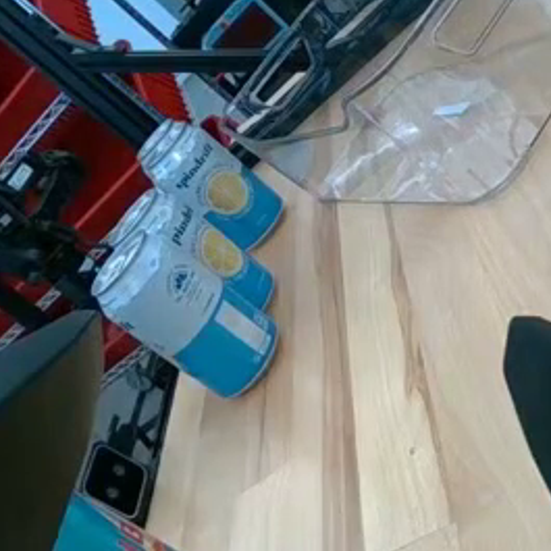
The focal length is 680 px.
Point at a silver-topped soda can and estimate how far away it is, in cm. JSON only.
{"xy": [169, 300], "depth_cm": 42.8}
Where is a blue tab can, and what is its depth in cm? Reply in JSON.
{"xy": [161, 215], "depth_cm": 48.6}
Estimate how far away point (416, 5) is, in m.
0.680
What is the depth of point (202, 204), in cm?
59.3
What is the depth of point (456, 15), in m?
0.599
